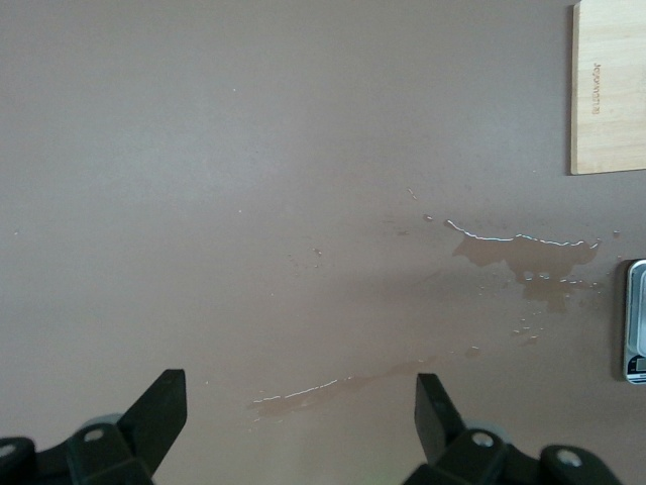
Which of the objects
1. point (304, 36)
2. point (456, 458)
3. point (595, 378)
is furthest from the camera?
point (595, 378)

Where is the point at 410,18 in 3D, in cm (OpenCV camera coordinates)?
(12.0, -32.5, 55.3)

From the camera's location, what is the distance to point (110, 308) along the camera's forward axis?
2.023 feet

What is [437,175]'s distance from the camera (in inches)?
23.16

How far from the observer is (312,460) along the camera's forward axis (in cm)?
66.1

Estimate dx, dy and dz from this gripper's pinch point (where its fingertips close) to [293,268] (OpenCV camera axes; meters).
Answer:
(-0.041, -0.029, 0.445)

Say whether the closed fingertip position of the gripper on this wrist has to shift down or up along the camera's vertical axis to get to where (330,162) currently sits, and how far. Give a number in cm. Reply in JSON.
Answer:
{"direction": "up", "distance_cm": 18.8}

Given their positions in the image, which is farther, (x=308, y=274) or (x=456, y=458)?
(x=308, y=274)

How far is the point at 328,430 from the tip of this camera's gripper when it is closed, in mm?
547

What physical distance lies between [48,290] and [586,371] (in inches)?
34.59

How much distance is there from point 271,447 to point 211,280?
0.302 m

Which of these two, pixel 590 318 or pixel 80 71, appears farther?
pixel 590 318

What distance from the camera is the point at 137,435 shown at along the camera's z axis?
0.381 feet

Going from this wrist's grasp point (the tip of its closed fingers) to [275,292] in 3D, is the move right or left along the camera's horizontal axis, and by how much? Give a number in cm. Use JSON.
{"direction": "left", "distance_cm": 7.0}

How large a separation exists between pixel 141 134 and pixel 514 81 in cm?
55.3

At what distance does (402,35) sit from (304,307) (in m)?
0.428

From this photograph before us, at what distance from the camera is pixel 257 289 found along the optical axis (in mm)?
614

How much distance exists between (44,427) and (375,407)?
1.813 ft

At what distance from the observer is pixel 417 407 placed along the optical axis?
0.516ft

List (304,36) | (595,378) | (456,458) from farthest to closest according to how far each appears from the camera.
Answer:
(595,378) > (304,36) > (456,458)

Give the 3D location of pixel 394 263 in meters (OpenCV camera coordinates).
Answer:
(0.106, 0.025, 0.609)

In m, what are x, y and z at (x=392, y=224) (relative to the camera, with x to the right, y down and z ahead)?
(0.101, -0.034, 0.600)

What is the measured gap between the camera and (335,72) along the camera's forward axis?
0.564 metres

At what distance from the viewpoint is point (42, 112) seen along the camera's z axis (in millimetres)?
567

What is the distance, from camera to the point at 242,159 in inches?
22.90

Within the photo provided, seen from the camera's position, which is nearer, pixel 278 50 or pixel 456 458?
pixel 456 458

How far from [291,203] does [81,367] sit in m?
0.435
